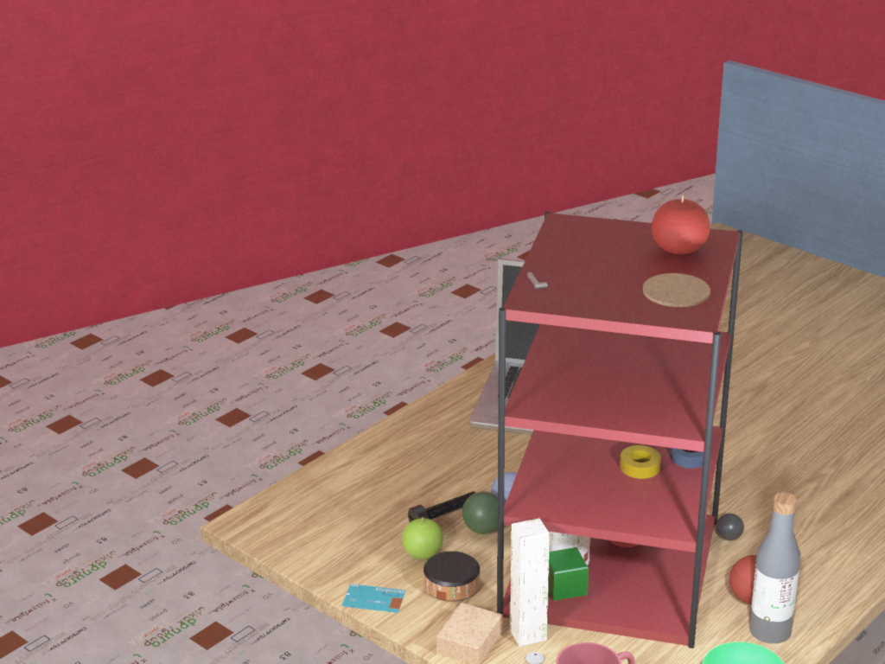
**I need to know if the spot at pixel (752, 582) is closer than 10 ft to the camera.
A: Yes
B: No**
A

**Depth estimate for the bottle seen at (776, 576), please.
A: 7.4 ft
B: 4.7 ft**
A

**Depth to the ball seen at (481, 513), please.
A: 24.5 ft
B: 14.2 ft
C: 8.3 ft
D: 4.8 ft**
C

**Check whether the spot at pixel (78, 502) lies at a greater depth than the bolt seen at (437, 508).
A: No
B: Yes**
B

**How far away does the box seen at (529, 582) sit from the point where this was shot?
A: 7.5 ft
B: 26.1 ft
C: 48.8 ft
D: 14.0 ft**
A

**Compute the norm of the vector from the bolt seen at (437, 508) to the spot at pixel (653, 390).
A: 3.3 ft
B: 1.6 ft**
B

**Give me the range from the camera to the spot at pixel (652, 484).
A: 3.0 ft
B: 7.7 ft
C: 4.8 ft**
B

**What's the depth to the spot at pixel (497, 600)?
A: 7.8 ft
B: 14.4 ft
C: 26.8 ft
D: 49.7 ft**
A

